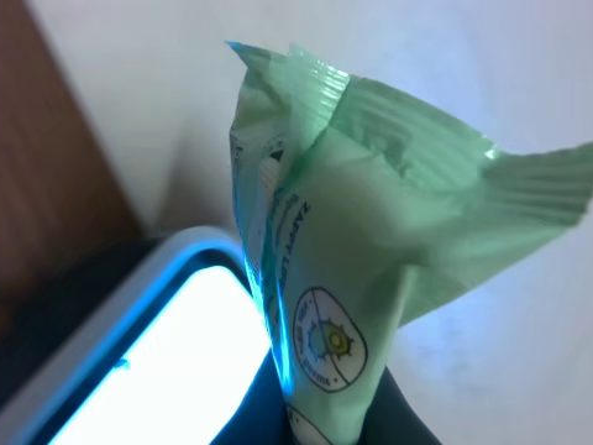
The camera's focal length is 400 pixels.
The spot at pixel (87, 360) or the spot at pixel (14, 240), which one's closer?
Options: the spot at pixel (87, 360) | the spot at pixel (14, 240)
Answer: the spot at pixel (87, 360)
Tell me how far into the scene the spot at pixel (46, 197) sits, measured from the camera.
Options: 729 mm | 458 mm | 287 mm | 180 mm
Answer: 180 mm
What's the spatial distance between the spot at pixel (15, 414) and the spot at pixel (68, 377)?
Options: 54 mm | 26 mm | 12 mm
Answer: 12 mm
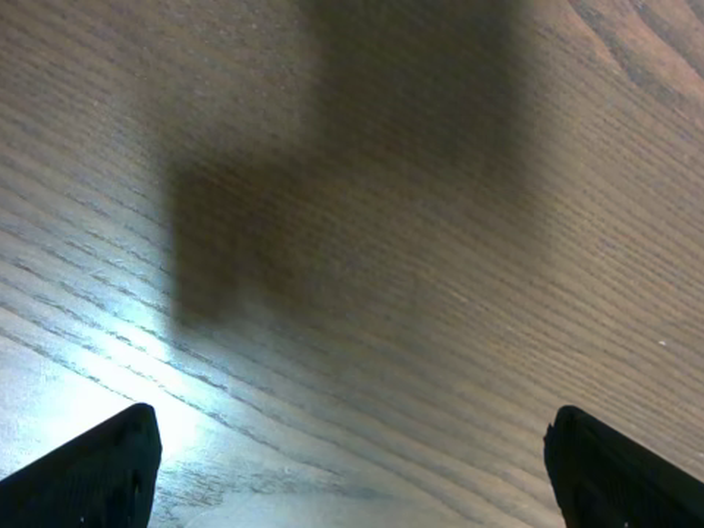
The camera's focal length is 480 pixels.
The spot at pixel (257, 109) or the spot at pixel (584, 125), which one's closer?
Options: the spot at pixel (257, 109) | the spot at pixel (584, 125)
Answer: the spot at pixel (257, 109)
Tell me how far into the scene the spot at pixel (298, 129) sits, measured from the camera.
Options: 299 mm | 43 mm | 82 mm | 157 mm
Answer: 157 mm
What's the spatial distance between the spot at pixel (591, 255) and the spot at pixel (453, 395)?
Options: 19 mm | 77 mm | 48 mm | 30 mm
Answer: 77 mm
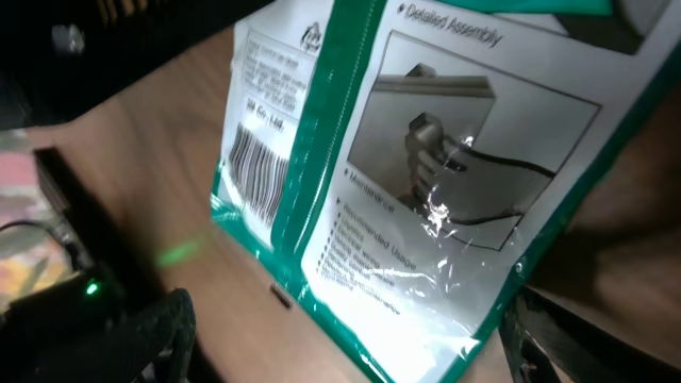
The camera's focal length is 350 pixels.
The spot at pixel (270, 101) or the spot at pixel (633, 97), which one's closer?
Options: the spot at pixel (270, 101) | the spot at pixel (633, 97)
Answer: the spot at pixel (633, 97)
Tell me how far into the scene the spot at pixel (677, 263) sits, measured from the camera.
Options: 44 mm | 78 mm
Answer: 78 mm
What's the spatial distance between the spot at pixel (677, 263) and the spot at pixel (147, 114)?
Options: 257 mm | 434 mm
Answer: 257 mm
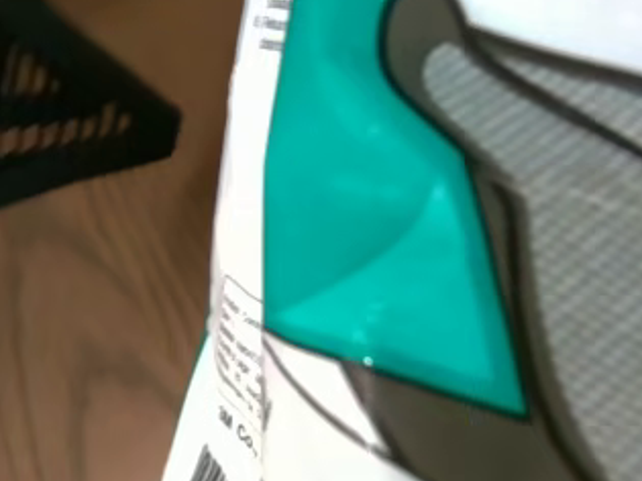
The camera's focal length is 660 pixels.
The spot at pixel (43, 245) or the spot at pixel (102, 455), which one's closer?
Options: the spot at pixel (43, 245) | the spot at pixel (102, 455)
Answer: the spot at pixel (102, 455)
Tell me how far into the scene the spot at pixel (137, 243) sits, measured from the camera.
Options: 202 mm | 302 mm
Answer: 302 mm
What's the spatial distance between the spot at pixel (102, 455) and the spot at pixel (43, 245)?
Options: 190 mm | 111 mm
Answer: 111 mm
